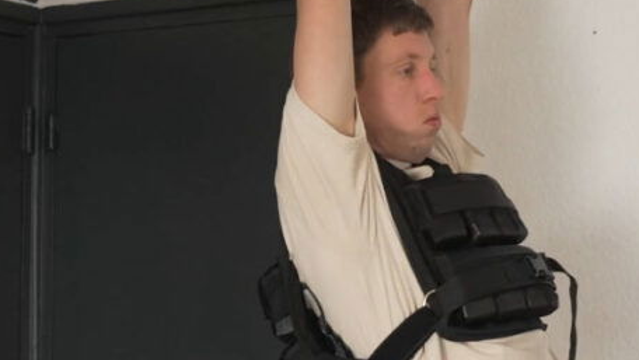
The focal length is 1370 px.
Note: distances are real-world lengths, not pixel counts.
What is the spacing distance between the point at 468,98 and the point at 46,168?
105 cm

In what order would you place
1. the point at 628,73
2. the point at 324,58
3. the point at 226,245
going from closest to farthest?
the point at 324,58
the point at 628,73
the point at 226,245

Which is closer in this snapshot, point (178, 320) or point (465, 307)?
point (465, 307)

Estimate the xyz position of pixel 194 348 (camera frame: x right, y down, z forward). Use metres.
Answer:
(-0.26, 0.34, 2.83)

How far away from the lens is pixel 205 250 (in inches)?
111

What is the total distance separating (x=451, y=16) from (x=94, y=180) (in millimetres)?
1050

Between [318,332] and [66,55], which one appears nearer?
[318,332]

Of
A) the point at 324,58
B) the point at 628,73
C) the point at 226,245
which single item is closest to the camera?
the point at 324,58

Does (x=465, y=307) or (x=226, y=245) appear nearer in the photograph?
(x=465, y=307)

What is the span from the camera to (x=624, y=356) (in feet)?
7.60

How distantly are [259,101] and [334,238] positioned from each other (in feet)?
3.20

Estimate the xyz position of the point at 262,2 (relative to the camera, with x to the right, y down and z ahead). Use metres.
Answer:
(-0.11, -0.36, 2.76)

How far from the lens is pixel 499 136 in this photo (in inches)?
97.0

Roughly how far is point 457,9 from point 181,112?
2.64 feet

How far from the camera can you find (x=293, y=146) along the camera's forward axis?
1800mm

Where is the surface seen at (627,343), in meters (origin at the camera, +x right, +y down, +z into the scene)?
(0.52, 0.28, 2.32)

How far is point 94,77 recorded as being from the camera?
2.99 m

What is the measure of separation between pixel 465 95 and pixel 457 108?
0.04 meters

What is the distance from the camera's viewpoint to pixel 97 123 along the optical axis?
2978mm

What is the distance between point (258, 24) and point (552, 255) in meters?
0.79

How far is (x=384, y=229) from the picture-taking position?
1.83 m

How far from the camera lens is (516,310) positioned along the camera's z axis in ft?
5.99

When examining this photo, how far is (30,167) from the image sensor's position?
3047mm
